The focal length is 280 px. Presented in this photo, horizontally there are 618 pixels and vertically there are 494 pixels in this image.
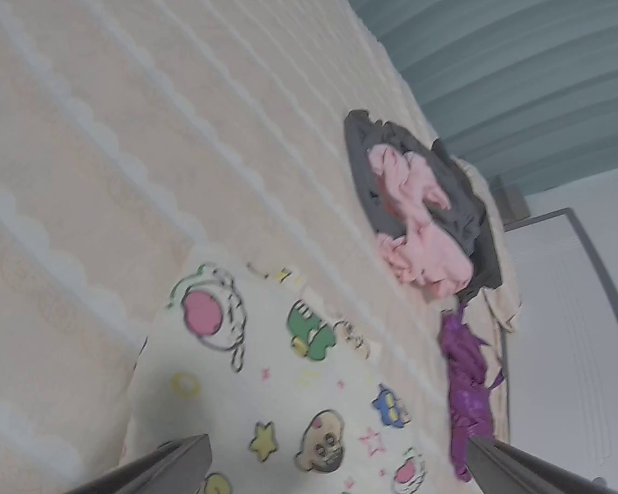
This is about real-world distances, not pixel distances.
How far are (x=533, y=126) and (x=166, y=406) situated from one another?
5.818ft

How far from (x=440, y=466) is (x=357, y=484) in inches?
10.41

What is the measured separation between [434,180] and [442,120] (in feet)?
3.849

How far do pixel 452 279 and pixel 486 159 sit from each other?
1.426 meters

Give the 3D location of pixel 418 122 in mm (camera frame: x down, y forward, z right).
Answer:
(-413, 850, 339)

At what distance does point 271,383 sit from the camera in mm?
155

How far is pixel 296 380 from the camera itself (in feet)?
0.551

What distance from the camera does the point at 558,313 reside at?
2.353ft

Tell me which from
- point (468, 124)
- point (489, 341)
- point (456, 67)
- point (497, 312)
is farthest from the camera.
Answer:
point (468, 124)

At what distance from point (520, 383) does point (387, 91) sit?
937 millimetres

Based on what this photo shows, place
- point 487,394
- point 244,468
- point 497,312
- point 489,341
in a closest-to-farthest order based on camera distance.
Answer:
point 244,468, point 487,394, point 489,341, point 497,312

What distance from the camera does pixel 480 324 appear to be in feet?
2.234

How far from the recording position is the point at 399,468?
184mm

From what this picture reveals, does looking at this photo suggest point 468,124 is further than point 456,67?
Yes

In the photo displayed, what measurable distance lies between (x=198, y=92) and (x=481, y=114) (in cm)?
148.8

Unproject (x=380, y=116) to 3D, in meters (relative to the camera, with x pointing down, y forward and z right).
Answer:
(-0.285, 0.581, 0.147)

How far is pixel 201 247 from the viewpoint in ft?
0.598

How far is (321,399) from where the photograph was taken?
0.173m

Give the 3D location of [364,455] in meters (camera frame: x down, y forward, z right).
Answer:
(0.155, 0.169, 0.040)

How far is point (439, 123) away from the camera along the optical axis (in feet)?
4.445

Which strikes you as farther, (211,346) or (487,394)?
(487,394)

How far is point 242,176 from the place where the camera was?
0.779ft

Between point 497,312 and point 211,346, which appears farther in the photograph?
point 497,312
